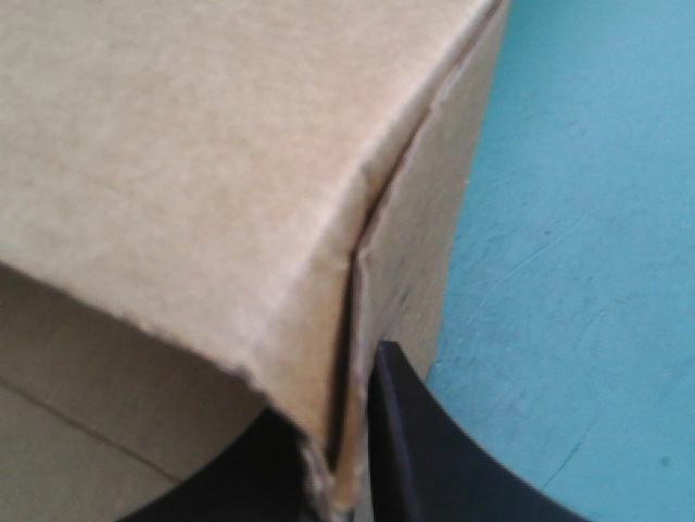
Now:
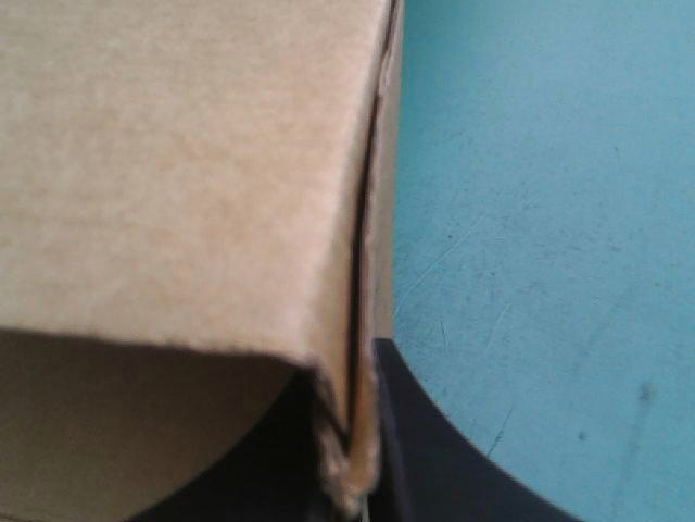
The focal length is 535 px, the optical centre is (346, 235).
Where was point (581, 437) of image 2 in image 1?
[664, 462]
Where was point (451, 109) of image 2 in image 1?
[564, 97]
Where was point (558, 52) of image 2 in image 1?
[690, 49]
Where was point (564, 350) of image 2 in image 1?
[657, 370]
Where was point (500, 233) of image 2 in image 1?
[602, 236]
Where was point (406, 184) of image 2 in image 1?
[507, 171]
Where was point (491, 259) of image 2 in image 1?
[589, 263]
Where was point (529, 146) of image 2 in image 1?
[646, 147]
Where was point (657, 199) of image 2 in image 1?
out of view
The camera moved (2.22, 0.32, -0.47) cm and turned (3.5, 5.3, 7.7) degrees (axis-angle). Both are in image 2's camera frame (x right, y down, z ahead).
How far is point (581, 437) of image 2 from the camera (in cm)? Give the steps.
In image 1: (664, 462)
Lens distortion: small
Without the rotation = (664, 462) rotated by (-3.5, -5.3, -7.7) degrees = (636, 448)
Disparity in x = 636 - 581 = 55 px
Pixels from centre = 636 - 346 = 290 px
Depth = (focal length * move right - pixels from centre * move ahead) / disparity = (535 * 2.22 - 290 * (-0.47)) / 55 = (1187.7 - (-136.3)) / 55 = 1324 / 55 = 24.1 cm
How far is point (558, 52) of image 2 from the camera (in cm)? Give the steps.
In image 1: (690, 49)
Lens distortion: small
Without the rotation = (690, 49) rotated by (-3.5, -5.3, -7.7) degrees = (594, 55)
Disparity in x = 594 - 558 = 36 px
Pixels from centre = 594 - 346 = 248 px
Depth = (focal length * move right - pixels from centre * move ahead) / disparity = (535 * 2.22 - 248 * (-0.47)) / 36 = (1187.7 - (-116.56)) / 36 = 1304.26 / 36 = 36.2 cm
